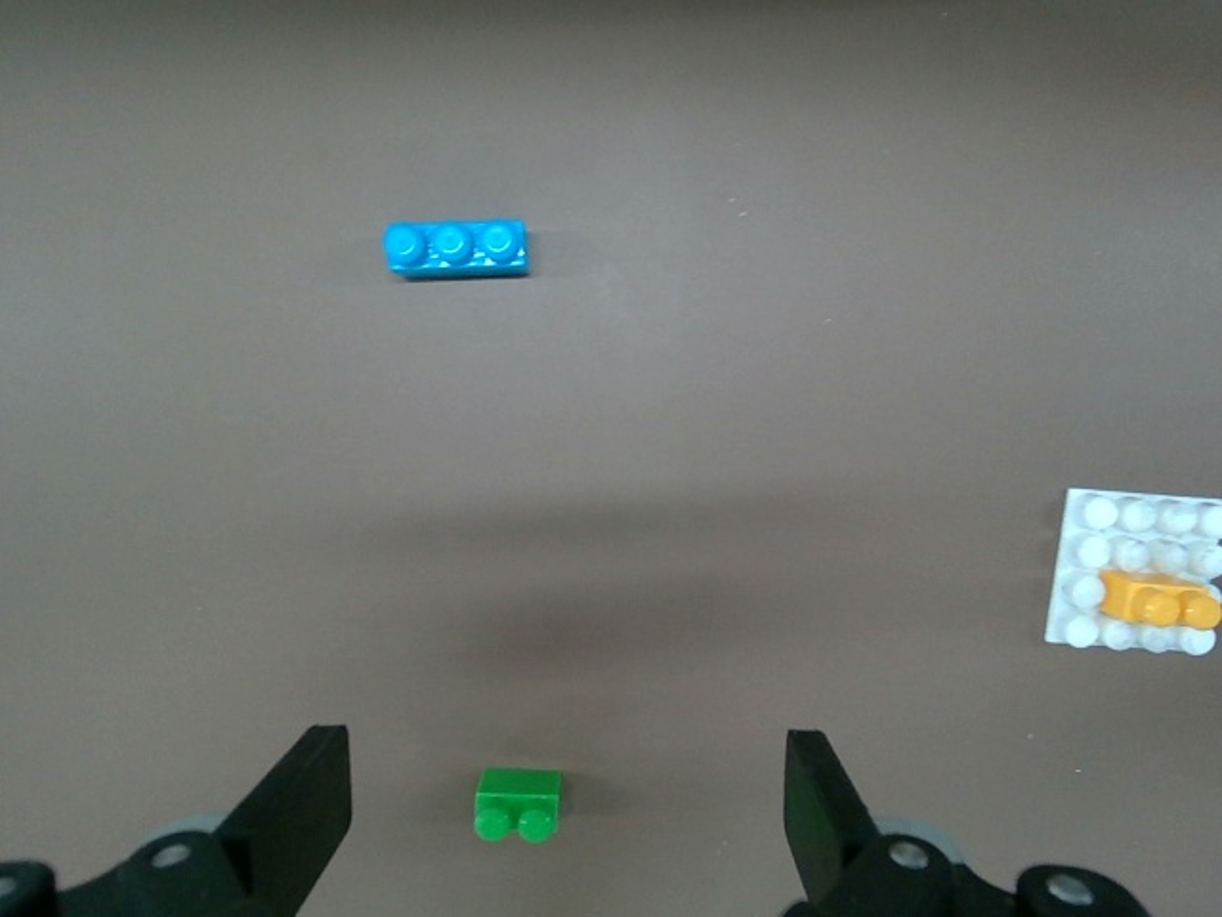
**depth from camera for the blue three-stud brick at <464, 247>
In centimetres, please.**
50.2

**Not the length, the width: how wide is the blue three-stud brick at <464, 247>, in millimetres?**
38

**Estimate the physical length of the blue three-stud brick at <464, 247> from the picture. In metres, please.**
0.094

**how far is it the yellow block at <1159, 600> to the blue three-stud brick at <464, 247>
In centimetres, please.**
56.4

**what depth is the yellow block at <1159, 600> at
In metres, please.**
0.542

